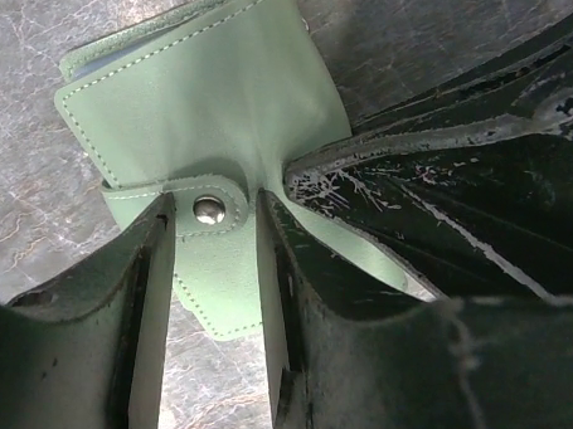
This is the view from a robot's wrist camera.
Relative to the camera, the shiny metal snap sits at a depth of 149 millimetres.
